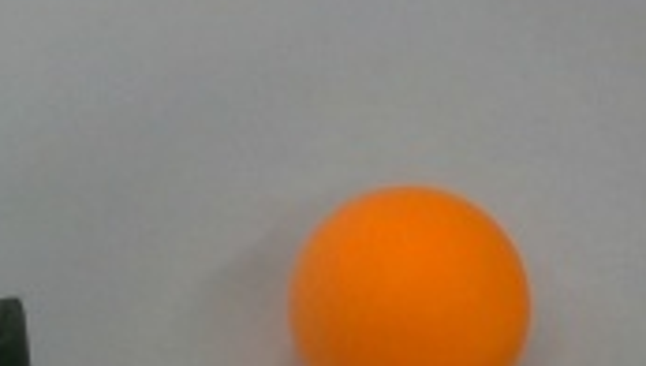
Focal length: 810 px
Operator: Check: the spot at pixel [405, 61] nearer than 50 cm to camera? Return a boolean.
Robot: True
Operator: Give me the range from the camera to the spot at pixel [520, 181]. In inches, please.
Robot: About 7.3 in.
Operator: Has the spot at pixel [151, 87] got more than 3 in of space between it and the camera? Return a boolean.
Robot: True
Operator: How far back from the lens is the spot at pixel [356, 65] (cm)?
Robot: The camera is 20.5 cm from the spot at pixel [356, 65].
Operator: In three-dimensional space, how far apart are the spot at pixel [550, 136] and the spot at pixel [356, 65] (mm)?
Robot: Close to 50 mm.
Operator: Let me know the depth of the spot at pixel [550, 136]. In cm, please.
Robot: Somewhere near 19.7 cm.
